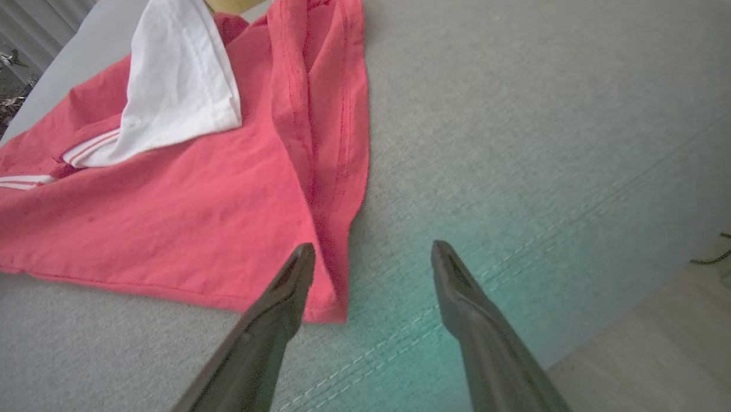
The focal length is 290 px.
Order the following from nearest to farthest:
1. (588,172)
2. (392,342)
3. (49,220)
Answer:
(392,342) < (588,172) < (49,220)

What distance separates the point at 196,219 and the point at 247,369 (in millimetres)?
124

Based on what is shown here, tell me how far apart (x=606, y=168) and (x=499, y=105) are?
0.06 metres

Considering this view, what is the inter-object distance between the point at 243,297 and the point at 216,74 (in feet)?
0.50

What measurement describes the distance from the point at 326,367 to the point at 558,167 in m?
0.14

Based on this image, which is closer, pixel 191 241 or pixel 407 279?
pixel 407 279

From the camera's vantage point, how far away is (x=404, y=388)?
0.11 m

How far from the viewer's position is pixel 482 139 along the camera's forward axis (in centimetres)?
15.7

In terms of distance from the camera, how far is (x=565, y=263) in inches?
4.89

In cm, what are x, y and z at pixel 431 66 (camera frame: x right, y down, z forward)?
(4.3, -9.0, 19.4)

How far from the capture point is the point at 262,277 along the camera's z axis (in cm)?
13.8

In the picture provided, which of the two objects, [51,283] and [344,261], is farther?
[51,283]

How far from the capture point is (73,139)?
0.755ft

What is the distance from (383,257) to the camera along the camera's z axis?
13.4 centimetres

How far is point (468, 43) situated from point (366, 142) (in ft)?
0.34

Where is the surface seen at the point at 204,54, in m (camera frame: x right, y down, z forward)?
(-0.108, -0.102, 0.200)

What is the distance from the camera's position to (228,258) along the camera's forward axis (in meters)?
0.15

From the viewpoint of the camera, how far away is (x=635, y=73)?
161mm

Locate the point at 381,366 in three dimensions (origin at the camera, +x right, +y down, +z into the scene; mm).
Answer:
(7, 67, 116)

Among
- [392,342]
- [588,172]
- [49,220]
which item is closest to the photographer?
[392,342]

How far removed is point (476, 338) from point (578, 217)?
0.311 ft

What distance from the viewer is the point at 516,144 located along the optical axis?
151mm

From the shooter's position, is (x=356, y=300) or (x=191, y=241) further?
(x=191, y=241)
